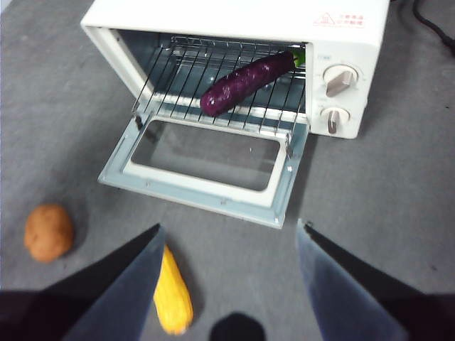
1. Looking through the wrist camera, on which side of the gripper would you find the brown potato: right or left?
left
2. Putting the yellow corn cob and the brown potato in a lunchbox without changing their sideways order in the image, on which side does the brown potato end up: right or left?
left
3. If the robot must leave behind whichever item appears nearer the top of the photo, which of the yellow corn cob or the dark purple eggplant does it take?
the yellow corn cob
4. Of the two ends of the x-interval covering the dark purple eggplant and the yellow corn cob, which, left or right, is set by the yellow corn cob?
left
